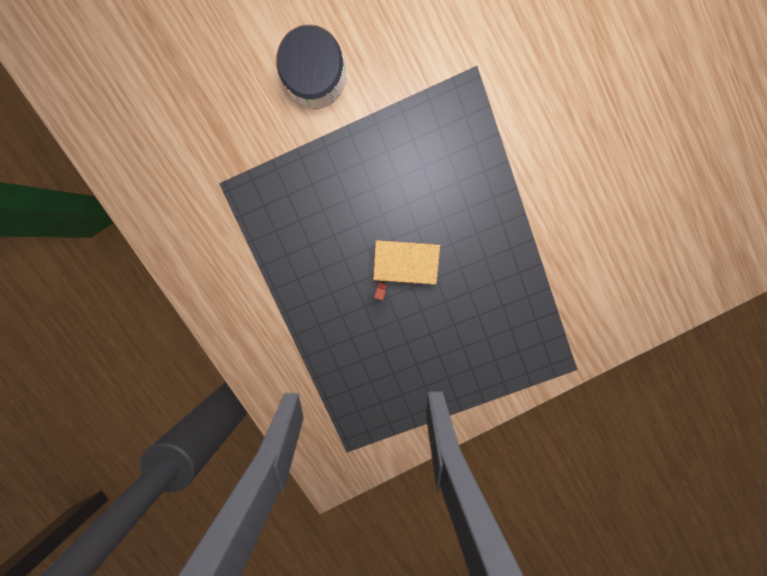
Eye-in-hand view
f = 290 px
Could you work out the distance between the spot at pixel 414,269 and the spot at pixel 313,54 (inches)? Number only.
12
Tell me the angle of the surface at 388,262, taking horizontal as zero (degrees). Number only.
0
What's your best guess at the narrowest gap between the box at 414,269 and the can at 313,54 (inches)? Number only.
8
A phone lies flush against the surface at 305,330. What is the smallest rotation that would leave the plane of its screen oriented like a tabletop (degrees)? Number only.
0
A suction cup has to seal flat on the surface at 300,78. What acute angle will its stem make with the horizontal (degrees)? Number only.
90
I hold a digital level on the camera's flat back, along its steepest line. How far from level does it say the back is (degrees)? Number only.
9
